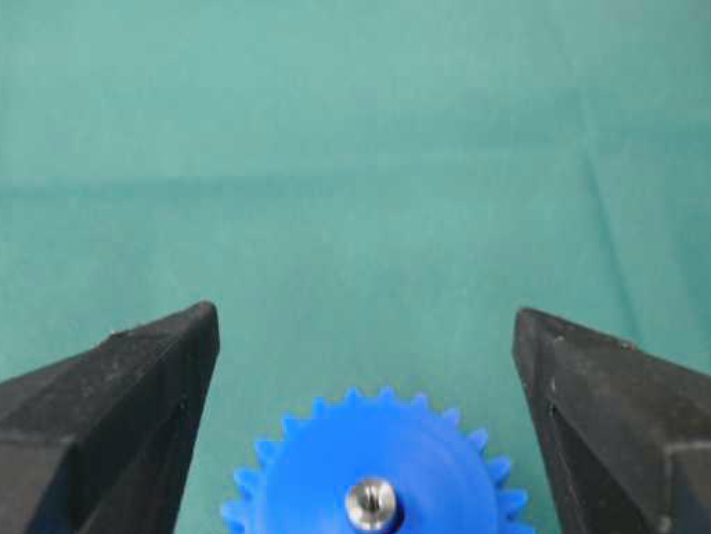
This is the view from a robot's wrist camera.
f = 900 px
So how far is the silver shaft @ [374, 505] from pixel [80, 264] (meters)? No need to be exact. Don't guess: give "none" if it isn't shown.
That's roughly 0.15 metres.
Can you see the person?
No
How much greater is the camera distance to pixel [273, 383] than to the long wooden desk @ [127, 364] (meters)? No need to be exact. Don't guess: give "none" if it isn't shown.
none
